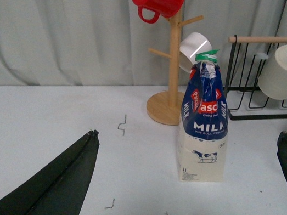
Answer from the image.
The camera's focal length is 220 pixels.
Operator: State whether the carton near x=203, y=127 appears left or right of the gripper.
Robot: Should be right.
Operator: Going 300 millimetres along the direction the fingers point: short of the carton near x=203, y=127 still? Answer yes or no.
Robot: No
